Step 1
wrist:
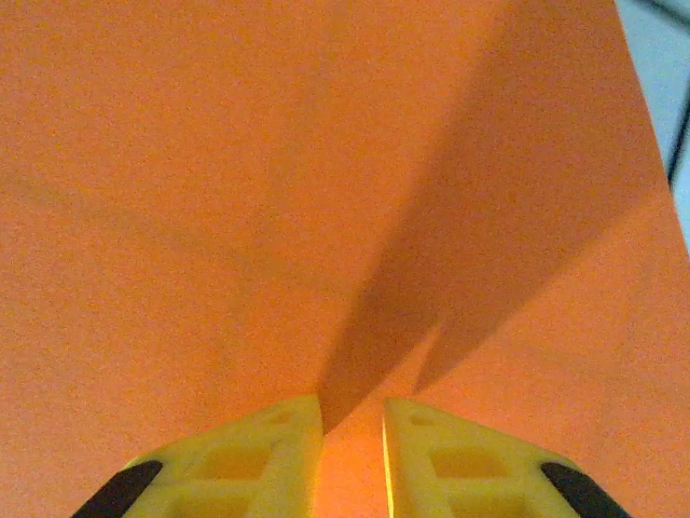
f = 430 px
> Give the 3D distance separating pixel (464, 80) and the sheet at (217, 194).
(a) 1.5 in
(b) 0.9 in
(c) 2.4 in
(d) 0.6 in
(c)
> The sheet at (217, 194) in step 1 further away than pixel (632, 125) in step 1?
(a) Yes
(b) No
(b)
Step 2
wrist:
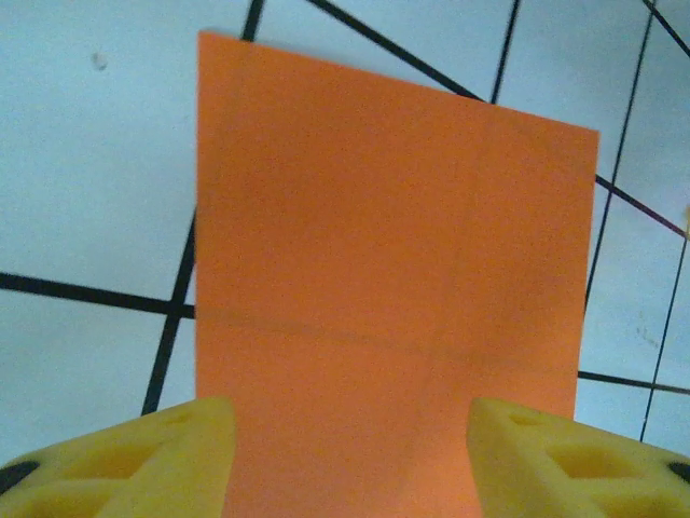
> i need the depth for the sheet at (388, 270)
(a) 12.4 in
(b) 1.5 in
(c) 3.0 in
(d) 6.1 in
(d)
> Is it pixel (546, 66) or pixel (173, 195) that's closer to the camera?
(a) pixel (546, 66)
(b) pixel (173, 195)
(b)
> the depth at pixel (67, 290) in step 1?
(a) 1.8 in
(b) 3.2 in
(b)
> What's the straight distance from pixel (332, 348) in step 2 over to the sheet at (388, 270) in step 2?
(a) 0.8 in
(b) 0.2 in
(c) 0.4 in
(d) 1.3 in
(d)
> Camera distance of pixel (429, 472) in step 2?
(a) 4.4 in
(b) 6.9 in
(b)
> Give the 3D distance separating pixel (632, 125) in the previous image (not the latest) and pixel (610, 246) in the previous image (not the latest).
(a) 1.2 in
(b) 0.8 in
(a)
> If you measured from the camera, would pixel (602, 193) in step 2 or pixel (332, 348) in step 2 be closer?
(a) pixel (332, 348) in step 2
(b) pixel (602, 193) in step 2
(a)
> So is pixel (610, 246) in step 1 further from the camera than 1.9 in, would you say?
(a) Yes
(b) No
(a)
